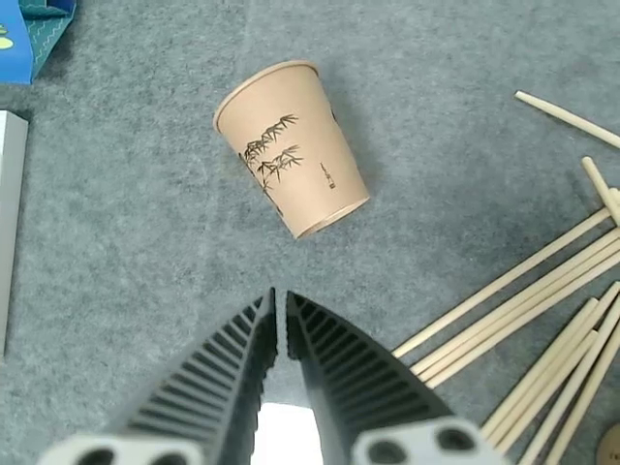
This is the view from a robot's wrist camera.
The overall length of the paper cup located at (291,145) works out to 11 centimeters.
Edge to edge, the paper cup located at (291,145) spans 6 centimeters.
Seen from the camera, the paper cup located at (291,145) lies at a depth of 24 centimeters.
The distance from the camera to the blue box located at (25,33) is 31 centimeters.
